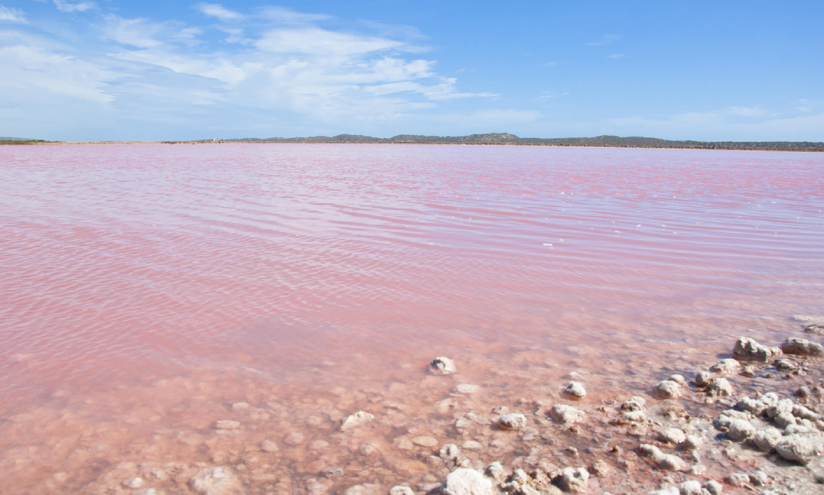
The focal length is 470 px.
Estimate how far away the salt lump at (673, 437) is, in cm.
283.2
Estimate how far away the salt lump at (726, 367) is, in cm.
371.5
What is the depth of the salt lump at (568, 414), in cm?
311.5
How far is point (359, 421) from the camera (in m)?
3.139
